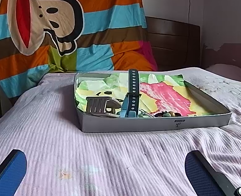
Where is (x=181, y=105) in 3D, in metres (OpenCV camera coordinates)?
(0.162, 0.020, 0.487)

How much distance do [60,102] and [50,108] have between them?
46mm

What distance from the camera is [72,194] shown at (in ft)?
0.56

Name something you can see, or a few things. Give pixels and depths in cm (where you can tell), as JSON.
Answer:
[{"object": "teal watch strap", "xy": [130, 95], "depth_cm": 32.0}, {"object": "silver metal band", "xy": [100, 105]}, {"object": "shallow grey box", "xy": [155, 124], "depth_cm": 34.0}, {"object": "striped monkey-print sheet", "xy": [78, 12], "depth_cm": 149.5}]

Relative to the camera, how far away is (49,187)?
0.17 meters

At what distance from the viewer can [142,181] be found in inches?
8.40

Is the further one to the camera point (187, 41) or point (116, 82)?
point (187, 41)

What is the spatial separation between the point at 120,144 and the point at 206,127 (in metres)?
0.21

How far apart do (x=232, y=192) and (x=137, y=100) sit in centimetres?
25.9

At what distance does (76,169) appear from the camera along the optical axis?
8.21 inches

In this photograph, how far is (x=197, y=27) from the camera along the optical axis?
1817 millimetres

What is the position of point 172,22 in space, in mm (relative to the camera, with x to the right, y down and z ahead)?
(540, -761, 1767)

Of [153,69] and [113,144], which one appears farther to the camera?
[153,69]

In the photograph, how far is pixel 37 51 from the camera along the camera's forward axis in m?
1.23

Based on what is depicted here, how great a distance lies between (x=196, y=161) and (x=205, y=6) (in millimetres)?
2146

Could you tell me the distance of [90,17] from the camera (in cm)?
151.1

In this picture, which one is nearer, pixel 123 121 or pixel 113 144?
pixel 113 144

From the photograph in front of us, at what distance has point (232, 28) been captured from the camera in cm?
138.7
